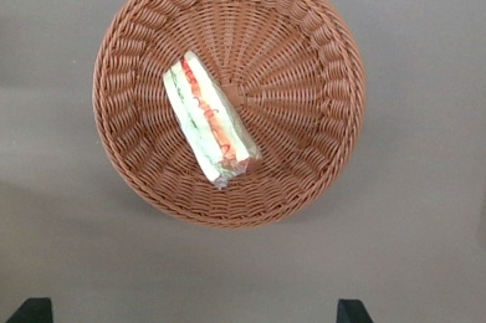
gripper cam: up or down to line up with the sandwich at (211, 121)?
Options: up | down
up
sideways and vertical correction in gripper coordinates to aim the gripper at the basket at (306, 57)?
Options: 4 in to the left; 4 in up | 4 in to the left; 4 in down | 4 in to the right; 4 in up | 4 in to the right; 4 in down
4 in to the right; 4 in up
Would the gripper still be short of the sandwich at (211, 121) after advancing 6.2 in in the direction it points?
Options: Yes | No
Yes
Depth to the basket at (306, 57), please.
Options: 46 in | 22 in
22 in
